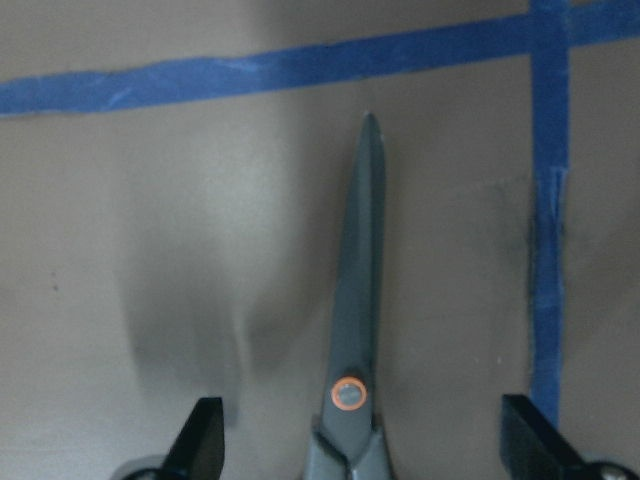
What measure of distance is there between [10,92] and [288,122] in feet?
0.25

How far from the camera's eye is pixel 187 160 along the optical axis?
0.13m

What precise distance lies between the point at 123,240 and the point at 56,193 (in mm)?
23

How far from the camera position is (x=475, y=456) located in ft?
0.52

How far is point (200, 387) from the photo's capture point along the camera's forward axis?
150 millimetres

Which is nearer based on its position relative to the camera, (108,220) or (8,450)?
(108,220)

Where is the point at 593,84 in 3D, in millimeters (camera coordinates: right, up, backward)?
(74, 42, -126)

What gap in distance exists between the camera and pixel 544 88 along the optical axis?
4.96 inches

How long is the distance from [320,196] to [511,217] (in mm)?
56

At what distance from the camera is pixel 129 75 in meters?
0.12

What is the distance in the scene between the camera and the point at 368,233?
13.5 centimetres

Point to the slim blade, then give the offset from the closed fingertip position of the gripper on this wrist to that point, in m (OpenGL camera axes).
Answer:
(360, 270), offset (-0.001, 0.049, 0.023)

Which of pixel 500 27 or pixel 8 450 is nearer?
pixel 500 27

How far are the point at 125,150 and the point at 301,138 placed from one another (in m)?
0.05

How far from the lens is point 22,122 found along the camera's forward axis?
12.8cm

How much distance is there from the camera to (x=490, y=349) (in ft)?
0.48

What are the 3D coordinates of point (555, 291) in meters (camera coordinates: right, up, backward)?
(0.071, -0.016, -0.142)
